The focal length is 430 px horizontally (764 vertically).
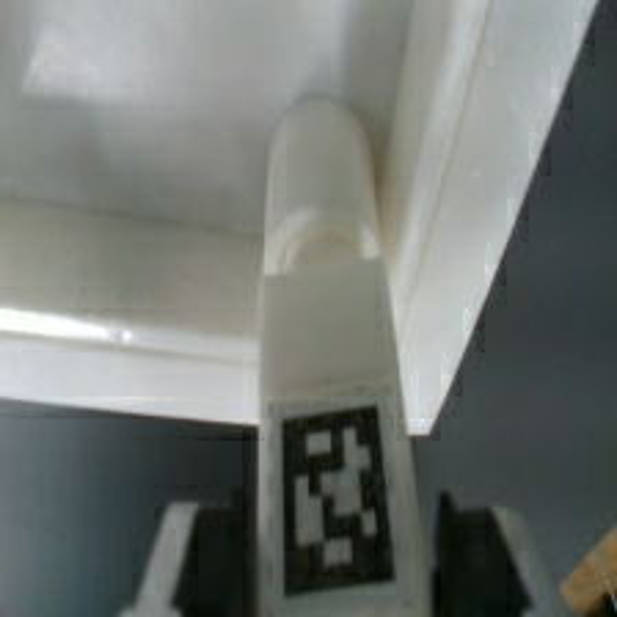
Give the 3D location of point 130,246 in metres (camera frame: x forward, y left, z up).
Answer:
(0.144, 0.060, 0.011)

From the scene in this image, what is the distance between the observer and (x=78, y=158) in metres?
0.136

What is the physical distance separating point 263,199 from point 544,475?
0.181 meters

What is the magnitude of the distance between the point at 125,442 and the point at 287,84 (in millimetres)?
149

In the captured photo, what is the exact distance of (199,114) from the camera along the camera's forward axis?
0.129 metres

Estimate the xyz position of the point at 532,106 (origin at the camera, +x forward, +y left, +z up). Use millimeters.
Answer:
(96, -48, 24)

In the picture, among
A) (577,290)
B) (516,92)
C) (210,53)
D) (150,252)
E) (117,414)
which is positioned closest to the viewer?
(516,92)

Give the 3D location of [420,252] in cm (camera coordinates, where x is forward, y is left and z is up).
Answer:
(11.6, -2.9, 0.8)

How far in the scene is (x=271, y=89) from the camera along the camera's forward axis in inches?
4.94

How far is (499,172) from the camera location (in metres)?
0.104

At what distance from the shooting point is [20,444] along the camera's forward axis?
0.222 m

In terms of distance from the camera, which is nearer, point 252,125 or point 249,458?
point 252,125

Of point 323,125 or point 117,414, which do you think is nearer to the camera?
point 323,125

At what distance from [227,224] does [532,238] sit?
108 millimetres

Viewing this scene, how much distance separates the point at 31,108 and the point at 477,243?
0.424 ft

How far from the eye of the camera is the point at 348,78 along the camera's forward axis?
12.4cm

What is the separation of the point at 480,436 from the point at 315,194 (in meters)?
0.142

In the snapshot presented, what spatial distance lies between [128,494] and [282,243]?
0.177 meters

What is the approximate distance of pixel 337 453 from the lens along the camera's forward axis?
0.246 feet

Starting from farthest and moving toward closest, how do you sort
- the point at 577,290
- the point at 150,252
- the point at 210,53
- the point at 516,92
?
the point at 577,290, the point at 150,252, the point at 210,53, the point at 516,92

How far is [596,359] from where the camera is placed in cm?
18.8

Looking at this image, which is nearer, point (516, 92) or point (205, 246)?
point (516, 92)

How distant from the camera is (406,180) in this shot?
0.111 metres
